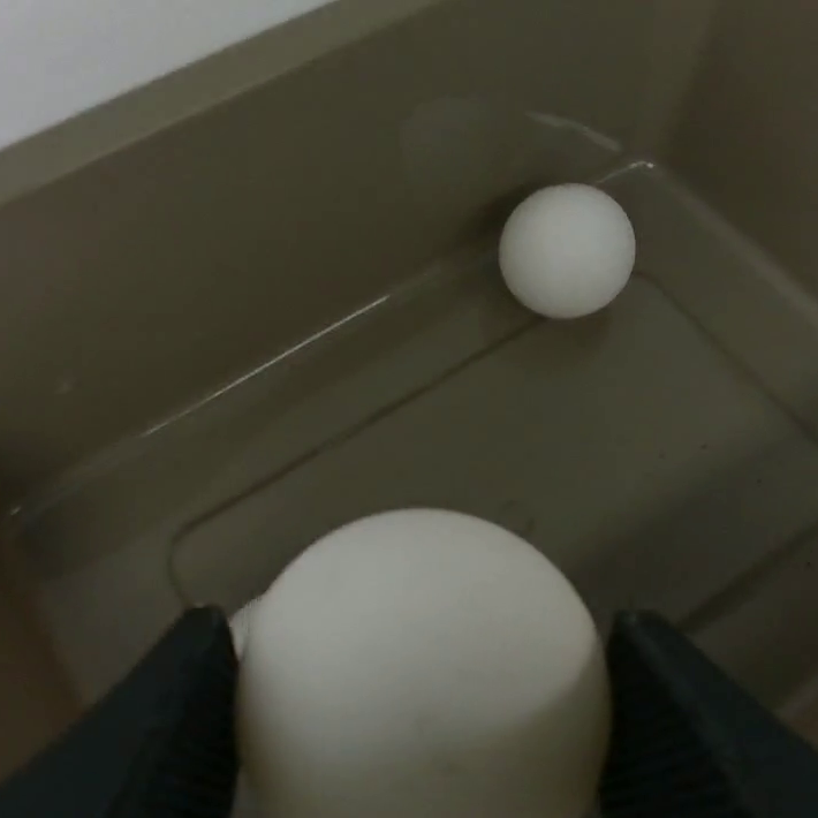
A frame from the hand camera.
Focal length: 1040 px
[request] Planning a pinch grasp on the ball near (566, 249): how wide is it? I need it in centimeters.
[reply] 4.0 cm
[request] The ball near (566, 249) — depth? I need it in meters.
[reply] 0.302 m
